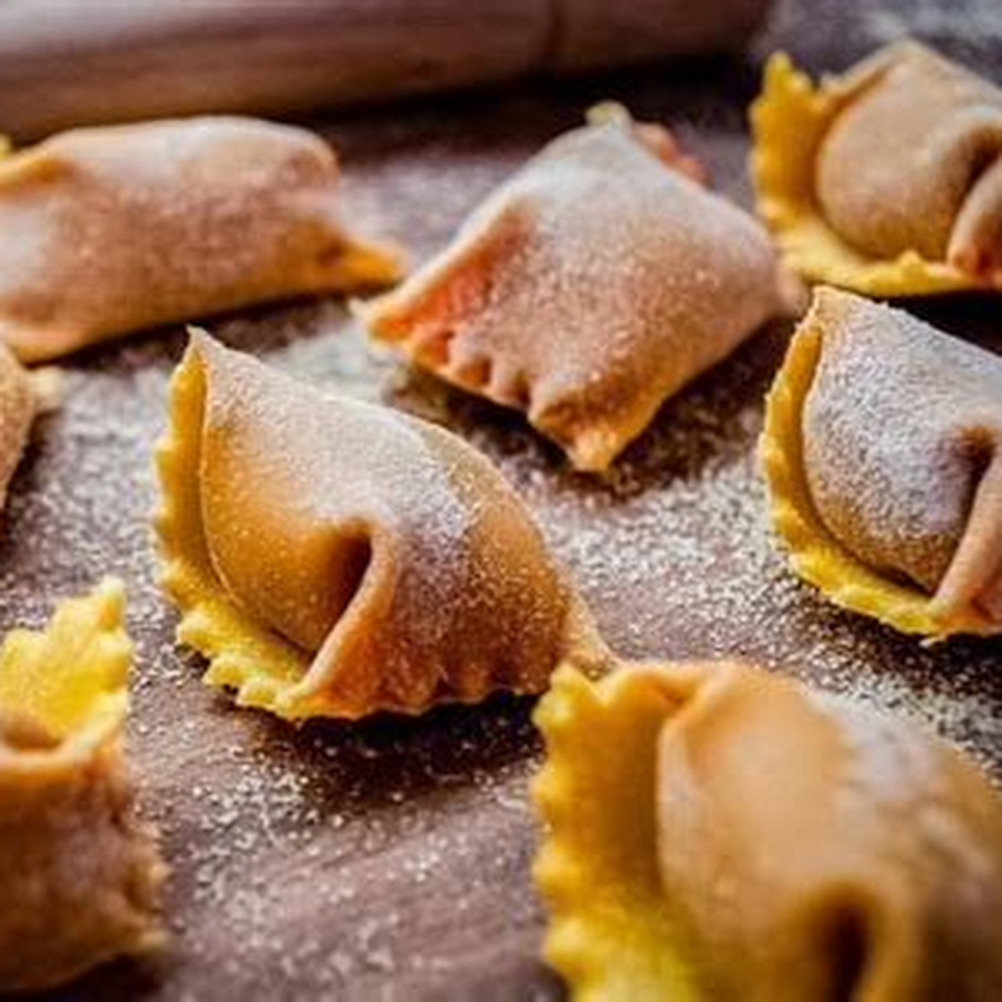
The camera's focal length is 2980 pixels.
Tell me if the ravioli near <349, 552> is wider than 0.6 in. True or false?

True.

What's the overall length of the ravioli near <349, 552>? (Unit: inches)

1.7 in.

